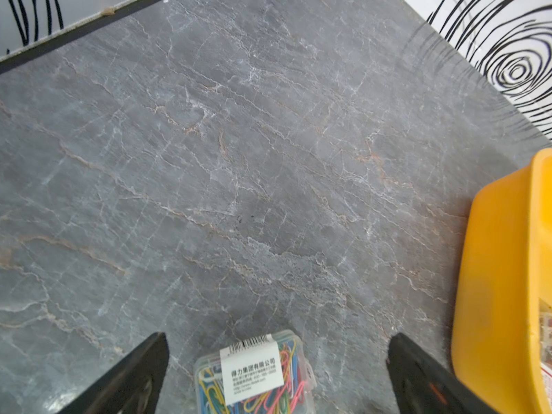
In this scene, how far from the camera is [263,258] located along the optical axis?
0.186 metres

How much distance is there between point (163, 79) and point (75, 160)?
3.78 inches

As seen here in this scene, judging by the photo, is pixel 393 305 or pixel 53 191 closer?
pixel 53 191

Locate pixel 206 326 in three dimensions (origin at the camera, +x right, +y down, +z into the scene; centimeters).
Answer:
(-4.8, 7.8, 16.1)

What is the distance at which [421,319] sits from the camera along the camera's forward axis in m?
0.208

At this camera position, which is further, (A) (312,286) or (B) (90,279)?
(A) (312,286)

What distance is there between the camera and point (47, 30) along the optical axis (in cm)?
23.8

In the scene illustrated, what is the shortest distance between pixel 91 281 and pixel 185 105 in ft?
0.481

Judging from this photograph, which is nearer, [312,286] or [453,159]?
[312,286]

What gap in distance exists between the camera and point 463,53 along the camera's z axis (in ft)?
1.300

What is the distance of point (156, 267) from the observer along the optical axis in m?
0.163

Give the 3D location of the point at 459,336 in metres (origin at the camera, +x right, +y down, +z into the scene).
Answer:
(0.157, 0.104, 0.194)

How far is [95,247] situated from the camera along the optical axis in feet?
0.516

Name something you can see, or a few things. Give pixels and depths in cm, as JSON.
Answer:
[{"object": "case", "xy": [254, 372], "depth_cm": 14.1}]

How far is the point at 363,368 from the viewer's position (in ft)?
0.595

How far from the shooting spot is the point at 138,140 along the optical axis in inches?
7.35

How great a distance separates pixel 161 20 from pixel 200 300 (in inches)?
9.72

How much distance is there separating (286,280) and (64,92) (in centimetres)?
22.1
